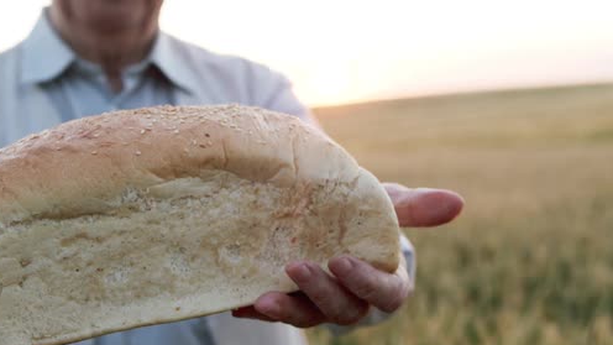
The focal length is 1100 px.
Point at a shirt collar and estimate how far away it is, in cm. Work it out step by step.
Pixel: (62, 57)
Edge pixels: (22, 51), (189, 66)
Size in pixels = √((189 - 22)² + (66 - 51)²) = 168 px
Physical size ≈ 14.9 cm
Distance = focal length × physical size / size in pixels = 1100 × 14.9 / 168 = 97.6 cm
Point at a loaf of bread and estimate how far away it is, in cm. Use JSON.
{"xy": [136, 224], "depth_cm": 76.9}
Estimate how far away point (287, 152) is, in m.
0.78
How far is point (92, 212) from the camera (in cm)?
75.5
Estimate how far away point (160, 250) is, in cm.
78.4
